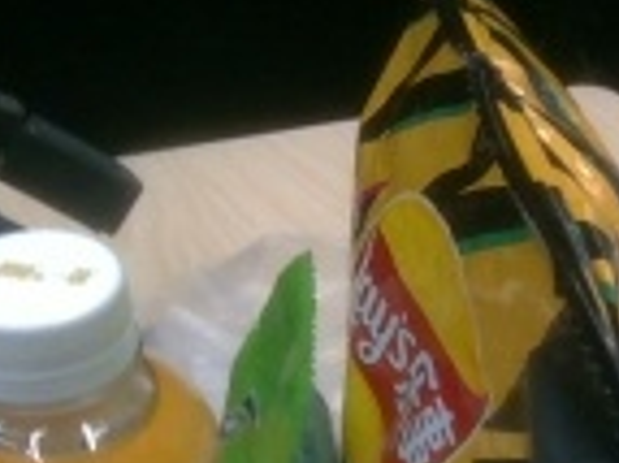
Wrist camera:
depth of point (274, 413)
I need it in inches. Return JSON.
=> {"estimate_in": 7.2}
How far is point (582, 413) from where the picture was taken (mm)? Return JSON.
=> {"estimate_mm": 88}
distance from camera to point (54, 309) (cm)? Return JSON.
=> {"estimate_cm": 16.9}
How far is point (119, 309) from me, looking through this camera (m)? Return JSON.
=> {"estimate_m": 0.177}
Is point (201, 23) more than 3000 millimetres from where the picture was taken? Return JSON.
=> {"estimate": false}
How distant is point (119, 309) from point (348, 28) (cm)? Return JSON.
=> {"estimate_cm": 131.5}
